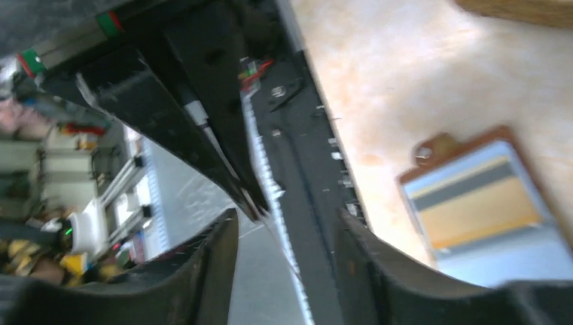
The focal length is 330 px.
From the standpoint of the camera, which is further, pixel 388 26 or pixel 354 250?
pixel 388 26

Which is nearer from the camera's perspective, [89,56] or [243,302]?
[89,56]

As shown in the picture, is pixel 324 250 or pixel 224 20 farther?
pixel 324 250

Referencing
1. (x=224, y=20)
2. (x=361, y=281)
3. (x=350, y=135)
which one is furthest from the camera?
(x=350, y=135)

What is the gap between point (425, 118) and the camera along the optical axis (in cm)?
29.8

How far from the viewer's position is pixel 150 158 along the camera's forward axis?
737 mm

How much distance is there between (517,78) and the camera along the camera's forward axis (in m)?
0.246

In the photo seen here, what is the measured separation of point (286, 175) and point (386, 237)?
15.2cm

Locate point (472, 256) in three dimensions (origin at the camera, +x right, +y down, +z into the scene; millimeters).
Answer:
(153, 76, 260)

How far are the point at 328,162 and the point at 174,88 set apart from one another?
0.271m

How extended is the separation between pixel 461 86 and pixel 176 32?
0.251m

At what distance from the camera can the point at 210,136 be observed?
0.148m

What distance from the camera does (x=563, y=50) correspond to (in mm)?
226

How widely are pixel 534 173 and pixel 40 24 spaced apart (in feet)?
0.979

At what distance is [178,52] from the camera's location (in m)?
0.111

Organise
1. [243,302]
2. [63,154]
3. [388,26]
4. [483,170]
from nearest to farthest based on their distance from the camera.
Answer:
1. [483,170]
2. [388,26]
3. [243,302]
4. [63,154]

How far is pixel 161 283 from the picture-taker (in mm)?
66

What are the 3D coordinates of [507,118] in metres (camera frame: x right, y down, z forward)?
(0.174, -0.035, 0.251)

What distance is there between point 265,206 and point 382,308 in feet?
0.405

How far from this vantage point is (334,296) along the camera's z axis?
1.205ft

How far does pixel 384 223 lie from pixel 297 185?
0.402ft

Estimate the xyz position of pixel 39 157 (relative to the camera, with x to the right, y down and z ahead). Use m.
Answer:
(-2.556, -0.047, 3.402)

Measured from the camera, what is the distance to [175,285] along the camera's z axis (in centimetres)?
6.7
